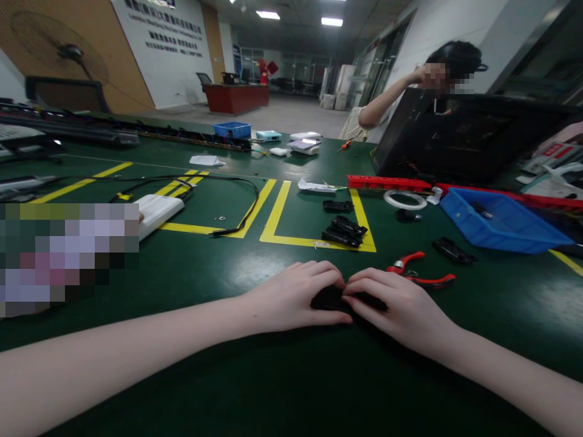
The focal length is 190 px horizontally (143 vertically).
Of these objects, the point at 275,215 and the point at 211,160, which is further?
the point at 211,160

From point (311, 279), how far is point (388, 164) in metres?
0.553

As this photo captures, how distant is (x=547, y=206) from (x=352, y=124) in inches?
45.22

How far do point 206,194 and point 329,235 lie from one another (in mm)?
297

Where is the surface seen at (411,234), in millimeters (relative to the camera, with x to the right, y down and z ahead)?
(238, 42, 372)

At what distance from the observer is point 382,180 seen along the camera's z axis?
47.4 centimetres

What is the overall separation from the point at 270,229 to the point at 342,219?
0.141m

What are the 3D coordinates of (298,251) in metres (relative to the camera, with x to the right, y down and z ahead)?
(0.013, 0.073, 0.319)

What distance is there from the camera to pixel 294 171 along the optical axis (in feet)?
1.965

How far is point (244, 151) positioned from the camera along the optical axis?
71.3cm

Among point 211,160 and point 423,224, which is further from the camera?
point 211,160

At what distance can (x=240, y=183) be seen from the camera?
1.608ft

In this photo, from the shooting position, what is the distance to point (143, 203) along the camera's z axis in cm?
36.0

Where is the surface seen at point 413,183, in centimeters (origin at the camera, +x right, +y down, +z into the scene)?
(30.8, -11.8, 47.5)

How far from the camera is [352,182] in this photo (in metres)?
0.483

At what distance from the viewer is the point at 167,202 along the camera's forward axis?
1.208ft

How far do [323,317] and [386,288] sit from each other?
0.079 metres

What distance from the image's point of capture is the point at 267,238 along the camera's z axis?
33.7 cm

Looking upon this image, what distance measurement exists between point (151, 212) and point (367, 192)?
481 millimetres

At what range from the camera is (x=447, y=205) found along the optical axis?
44.4 centimetres
